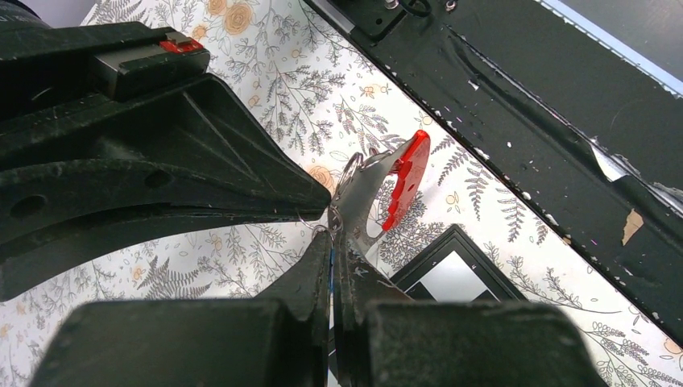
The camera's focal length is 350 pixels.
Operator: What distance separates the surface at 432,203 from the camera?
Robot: The surface at 432,203 sits about 29.7 cm away.
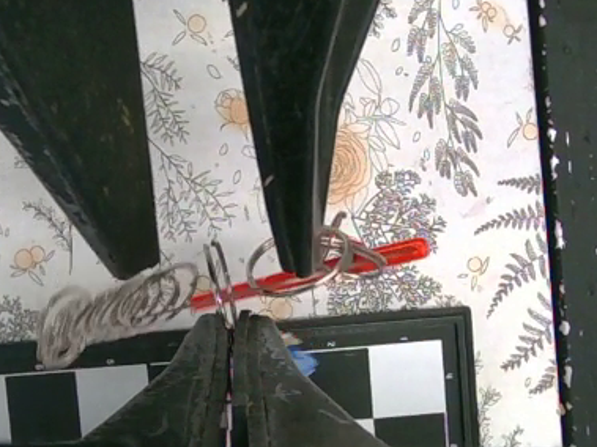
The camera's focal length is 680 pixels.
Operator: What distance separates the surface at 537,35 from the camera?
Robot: The surface at 537,35 sits about 35.6 cm away.
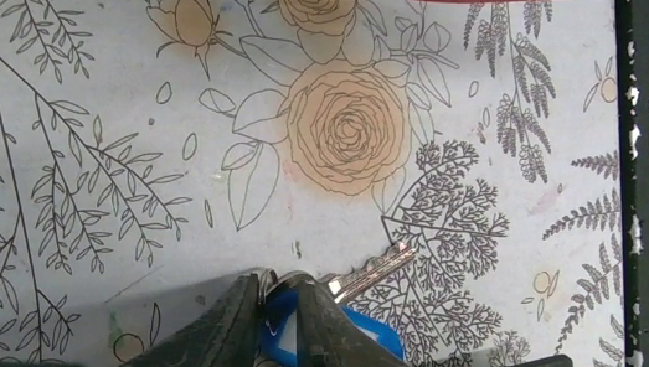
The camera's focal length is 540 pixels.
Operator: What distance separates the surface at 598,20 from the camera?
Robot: The surface at 598,20 sits about 20.0 cm away.
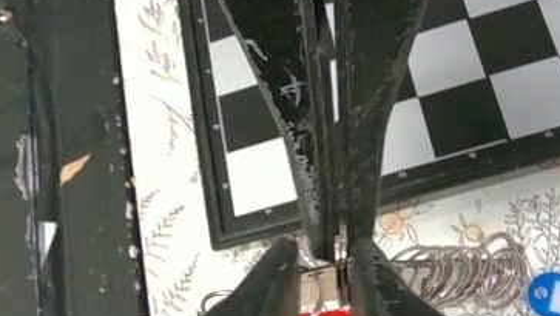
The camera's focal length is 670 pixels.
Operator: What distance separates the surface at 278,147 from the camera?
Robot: The surface at 278,147 sits about 35.6 cm away.
